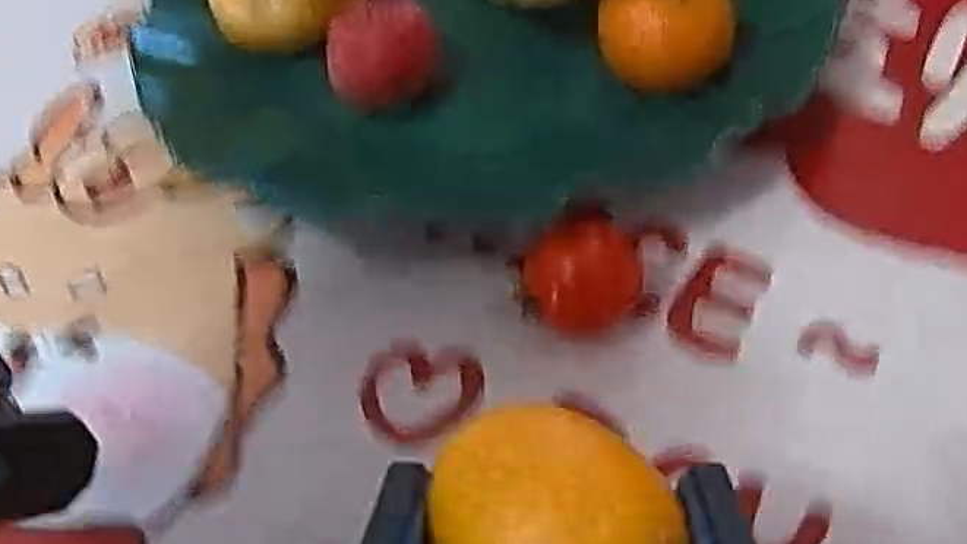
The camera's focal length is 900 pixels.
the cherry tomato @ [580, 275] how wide around 3.0 cm
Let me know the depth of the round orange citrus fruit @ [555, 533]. around 9.8 cm
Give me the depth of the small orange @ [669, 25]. around 24.3 cm
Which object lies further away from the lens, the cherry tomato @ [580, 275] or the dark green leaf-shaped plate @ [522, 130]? the dark green leaf-shaped plate
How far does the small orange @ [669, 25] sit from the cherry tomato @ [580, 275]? around 8.2 cm
